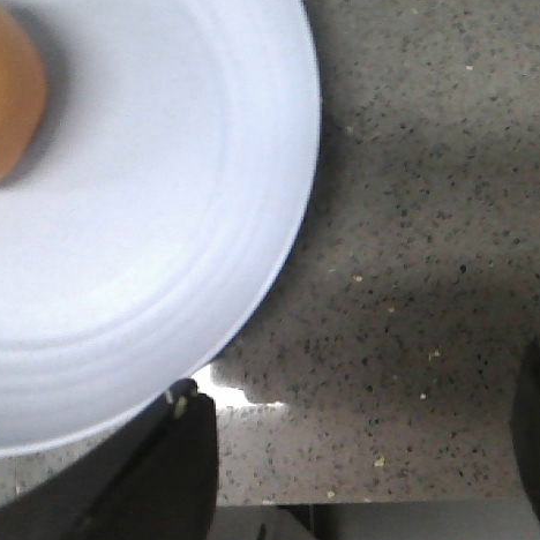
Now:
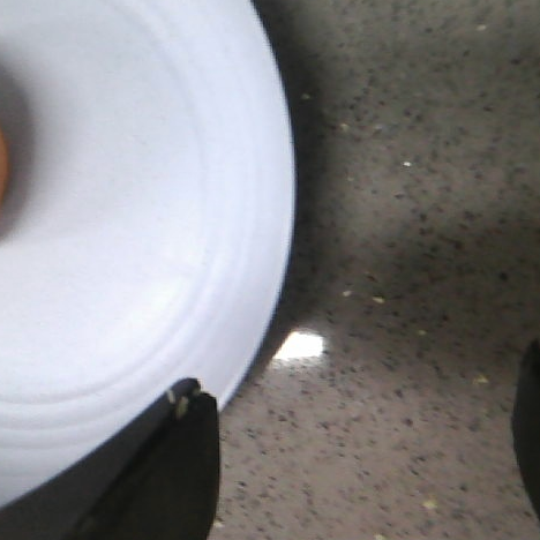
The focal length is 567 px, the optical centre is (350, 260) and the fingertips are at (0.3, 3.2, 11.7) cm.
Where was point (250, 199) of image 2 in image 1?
[266, 177]
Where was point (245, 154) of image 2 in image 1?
[267, 138]
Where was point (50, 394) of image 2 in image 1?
[32, 340]
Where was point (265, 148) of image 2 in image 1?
[290, 134]
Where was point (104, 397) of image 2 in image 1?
[86, 347]
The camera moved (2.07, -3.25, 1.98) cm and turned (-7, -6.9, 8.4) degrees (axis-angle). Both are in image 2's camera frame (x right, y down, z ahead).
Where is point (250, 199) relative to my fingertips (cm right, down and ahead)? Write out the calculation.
Same point in image 1: (266, 177)
Lens distortion: small
Without the rotation = (266, 177) rotated by (7, 6.9, -8.4) degrees = (317, 115)
Parallax in y = 115 − 199 = -84 px
Pixels from centre = 115 − 260 = -145 px
Depth = (focal length × move down − pixels from centre × move ahead) ÷ parallax = (567 × (-3.25) − (-145) × 1.98) ÷ (-84) = (-1842.75 − (-287.1)) ÷ (-84) = -1555.65 ÷ (-84) = 18.5 cm
Right of the camera = (x − centre x) × depth ÷ focal length = (250 − 350) × 18.5 ÷ 567 = -3.3 cm
Down from the camera = (y − centre y) × depth ÷ focal length = (199 − 260) × 18.5 ÷ 567 = -2.0 cm
Offset = (right, down, depth) − fingertips = (-3.3, -2.0, 18.5) − (0.3, 3.2, 11.7) = (-3.6, -5.2, 6.8) cm
If I closed now, would that point be between the fingertips? no
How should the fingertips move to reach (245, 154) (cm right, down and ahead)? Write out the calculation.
Same point in image 1: (267, 138)
Lens distortion: small
Without the rotation = (267, 138) rotated by (7, 6.9, -8.4) degrees = (312, 74)
Parallax in y = 74 − 154 = -80 px
Pixels from centre = 74 − 260 = -186 px
Depth = (focal length × move down − pixels from centre × move ahead) ÷ parallax = (567 × (-3.25) − (-186) × 1.98) ÷ (-80) = (-1842.75 − (-368.28)) ÷ (-80) = -1474.47 ÷ (-80) = 18.4 cm
Right of the camera = (x − centre x) × depth ÷ focal length = (245 − 350) × 18.4 ÷ 567 = -3.4 cm
Down from the camera = (y − centre y) × depth ÷ focal length = (154 − 260) × 18.4 ÷ 567 = -3.4 cm
Offset = (right, down, depth) − fingertips = (-3.4, -3.4, 18.4) − (0.3, 3.2, 11.7) = (-3.7, -6.6, 6.7) cm
If I closed now, would that point be between the fingertips? no
